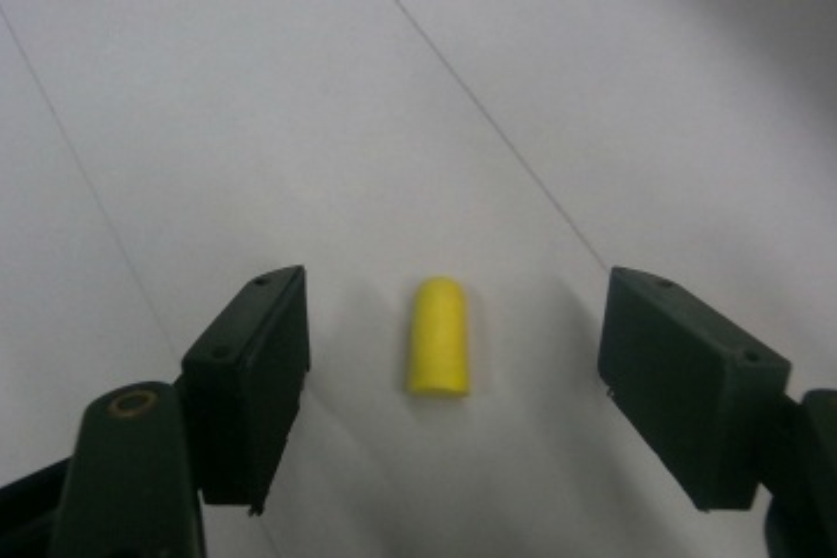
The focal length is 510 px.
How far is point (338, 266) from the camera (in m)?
0.117
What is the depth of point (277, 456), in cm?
7.6
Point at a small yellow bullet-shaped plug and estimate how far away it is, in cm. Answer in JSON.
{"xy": [442, 338], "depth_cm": 10.1}
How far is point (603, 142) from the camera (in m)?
0.125
